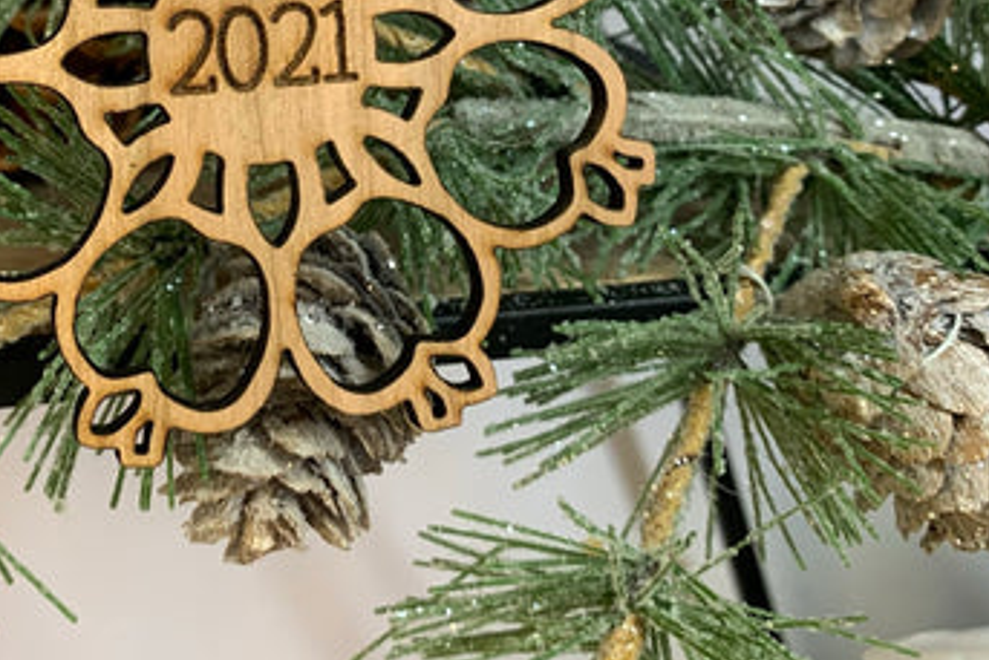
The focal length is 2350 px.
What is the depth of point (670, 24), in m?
0.329
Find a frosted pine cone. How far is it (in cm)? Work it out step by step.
Pixel: (295, 425)
Edges: (249, 563), (353, 234)
Span in pixels = √((353 - 249)² + (563 - 234)²) = 345 px
Real span ≈ 3.8 cm
Depth = focal length × real span / span in pixels = 2350 × 3.8 / 345 = 25.9 cm
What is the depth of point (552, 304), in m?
0.286
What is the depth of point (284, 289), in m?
0.254
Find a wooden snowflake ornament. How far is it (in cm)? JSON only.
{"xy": [252, 47], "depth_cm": 25.2}
